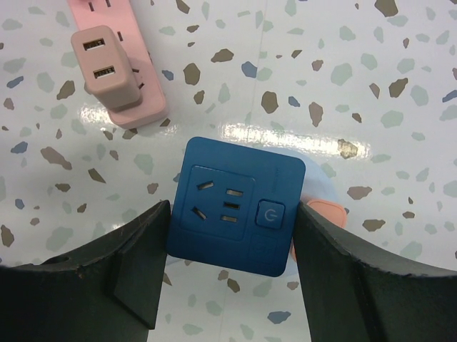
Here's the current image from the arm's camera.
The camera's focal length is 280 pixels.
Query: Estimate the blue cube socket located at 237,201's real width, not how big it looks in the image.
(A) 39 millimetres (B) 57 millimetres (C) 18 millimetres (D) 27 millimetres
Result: B
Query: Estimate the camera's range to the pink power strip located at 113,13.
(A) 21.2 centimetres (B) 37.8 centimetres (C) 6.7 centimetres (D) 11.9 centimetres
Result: A
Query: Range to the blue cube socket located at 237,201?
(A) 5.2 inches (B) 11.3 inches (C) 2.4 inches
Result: A
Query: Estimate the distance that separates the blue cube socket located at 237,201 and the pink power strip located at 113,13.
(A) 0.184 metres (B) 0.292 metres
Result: A
